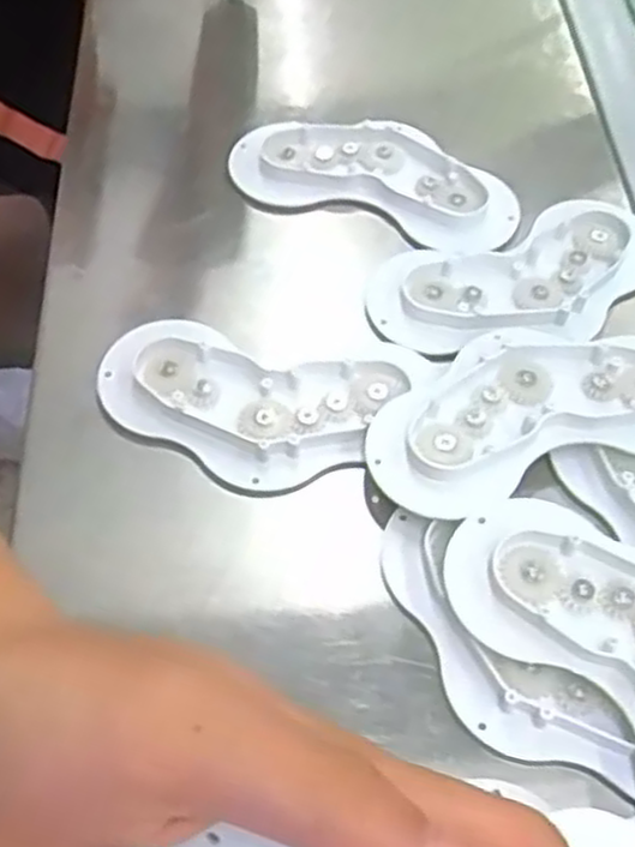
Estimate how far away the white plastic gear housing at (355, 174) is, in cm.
47.5
